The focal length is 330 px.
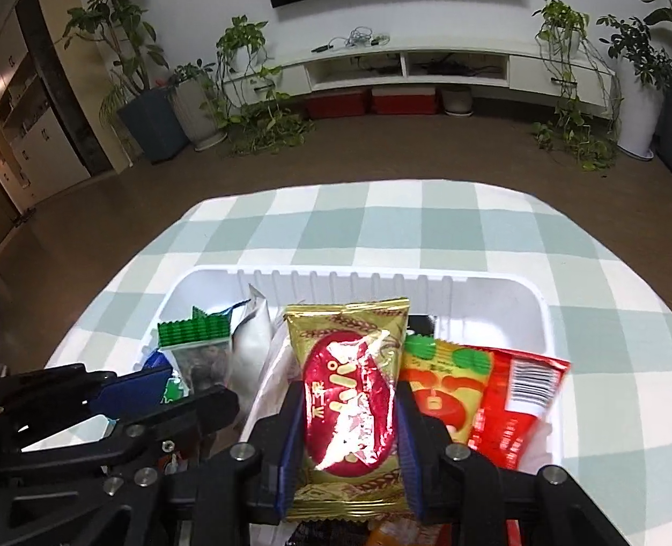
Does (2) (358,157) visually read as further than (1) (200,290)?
Yes

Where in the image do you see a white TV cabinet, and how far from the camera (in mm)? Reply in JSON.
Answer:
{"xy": [400, 63], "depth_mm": 1494}

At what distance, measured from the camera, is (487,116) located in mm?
1653

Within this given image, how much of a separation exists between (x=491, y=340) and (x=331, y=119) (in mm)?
2073

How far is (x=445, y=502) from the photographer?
0.186 ft

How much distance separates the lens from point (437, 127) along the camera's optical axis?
1.62 meters

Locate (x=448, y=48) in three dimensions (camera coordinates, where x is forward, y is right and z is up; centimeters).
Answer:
(133.0, 55.2, 117.6)

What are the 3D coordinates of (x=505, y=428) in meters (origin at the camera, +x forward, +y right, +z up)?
(0.116, 0.073, -0.065)

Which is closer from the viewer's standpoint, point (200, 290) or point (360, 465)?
point (360, 465)

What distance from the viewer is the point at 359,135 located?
68.03 inches

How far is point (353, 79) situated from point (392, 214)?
66.95 inches

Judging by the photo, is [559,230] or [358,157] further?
[358,157]

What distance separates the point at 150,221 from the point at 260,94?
101.3 centimetres

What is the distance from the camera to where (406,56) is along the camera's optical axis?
145.2 centimetres

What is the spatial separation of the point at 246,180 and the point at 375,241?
1.50m

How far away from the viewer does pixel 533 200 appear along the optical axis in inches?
11.21

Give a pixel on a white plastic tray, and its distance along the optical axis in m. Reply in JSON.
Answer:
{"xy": [348, 276], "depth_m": 0.223}

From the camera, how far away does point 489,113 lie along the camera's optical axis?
5.458ft

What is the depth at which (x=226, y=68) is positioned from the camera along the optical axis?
176.3 centimetres
